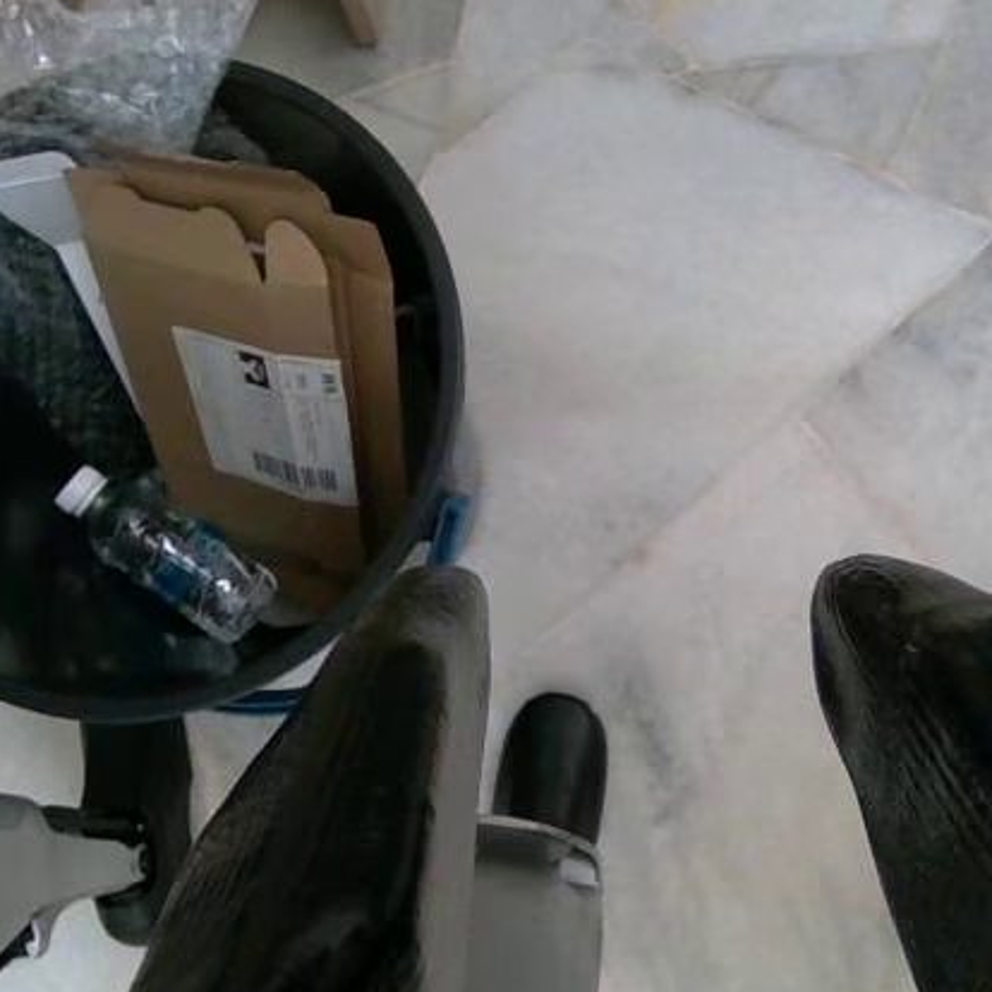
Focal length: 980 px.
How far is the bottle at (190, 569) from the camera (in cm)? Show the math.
Real span ≈ 13.4 cm
Edges: (70, 477), (256, 620)
Apparent span = √((256 − 70)² + (620 − 477)²) = 235 px
Distance = focal length × real span / apparent span = 980 × 13.4 / 235 = 55.9 cm
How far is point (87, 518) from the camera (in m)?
0.543
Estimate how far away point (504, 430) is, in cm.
67.8
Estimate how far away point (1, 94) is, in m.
0.424
